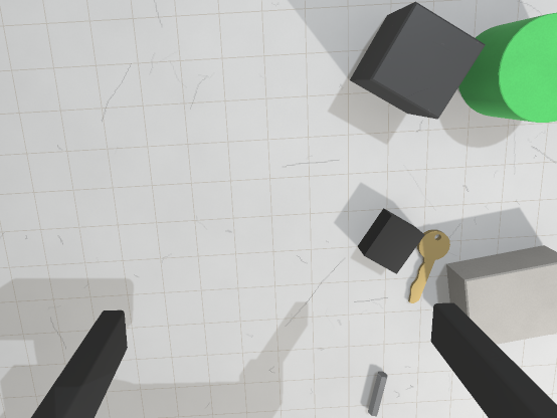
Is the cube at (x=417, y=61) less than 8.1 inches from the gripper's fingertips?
yes
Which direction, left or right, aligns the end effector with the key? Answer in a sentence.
That's right.
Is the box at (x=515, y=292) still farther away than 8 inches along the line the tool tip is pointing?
no
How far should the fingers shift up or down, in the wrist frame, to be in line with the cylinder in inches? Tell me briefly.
Target offset 3.6 inches up.
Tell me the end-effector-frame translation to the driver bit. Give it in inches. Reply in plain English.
Roughly 3.0 inches to the right, 4.5 inches down and 4.1 inches forward.
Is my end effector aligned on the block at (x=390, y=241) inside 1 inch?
no
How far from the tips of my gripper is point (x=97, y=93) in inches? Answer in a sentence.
Point (x=97, y=93) is 6.4 inches away.
